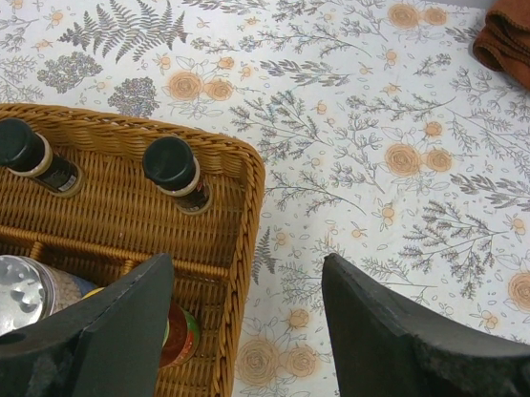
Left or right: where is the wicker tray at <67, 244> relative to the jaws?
left
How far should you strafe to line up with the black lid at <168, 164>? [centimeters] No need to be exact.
left by 6
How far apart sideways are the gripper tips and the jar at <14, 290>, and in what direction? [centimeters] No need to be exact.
left by 14
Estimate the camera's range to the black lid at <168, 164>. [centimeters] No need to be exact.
32
